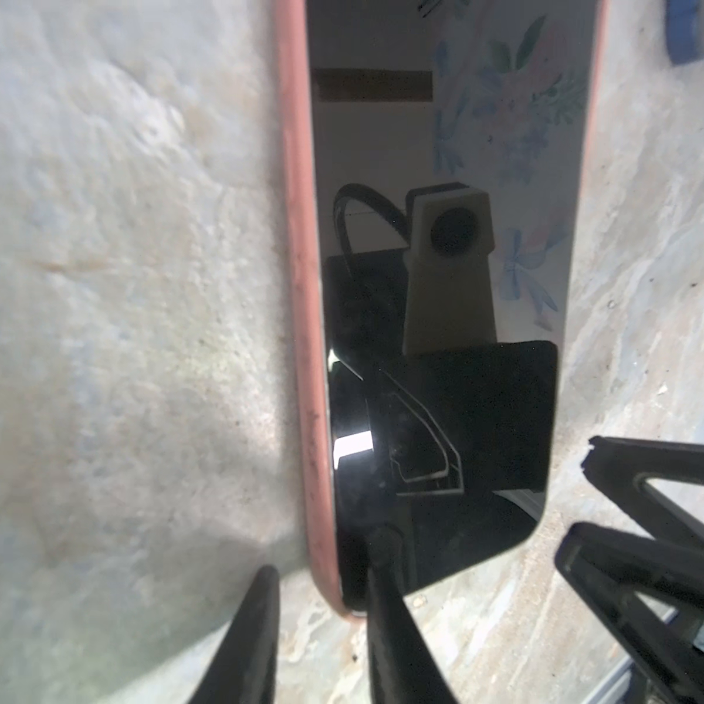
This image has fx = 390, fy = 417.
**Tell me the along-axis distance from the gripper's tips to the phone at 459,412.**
~28 millimeters

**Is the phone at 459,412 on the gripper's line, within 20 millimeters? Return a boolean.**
False

